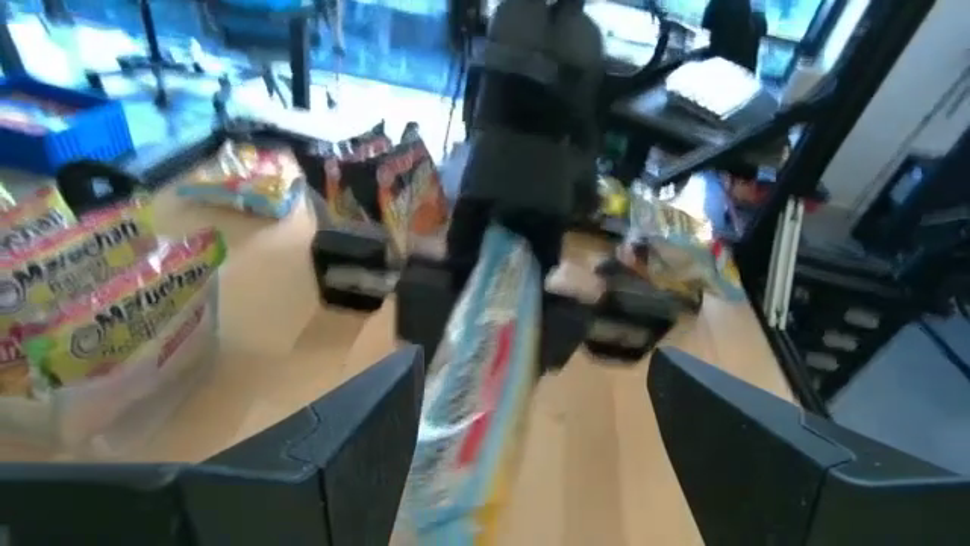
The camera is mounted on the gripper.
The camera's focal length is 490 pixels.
I'd like the distance from the camera to the packet at pixel 478,364. Answer in a sentence. I'd estimate 18.2 cm.
how much do we shift the wrist sideways to center the fingers on the packet at pixel 478,364
Tell me briefly. From here, 1.5 cm left.
Determine the vertical component, in the gripper camera image, of the packet at pixel 478,364's offset from the gripper's pointing line. Answer in a sentence. Move 3.7 cm down.
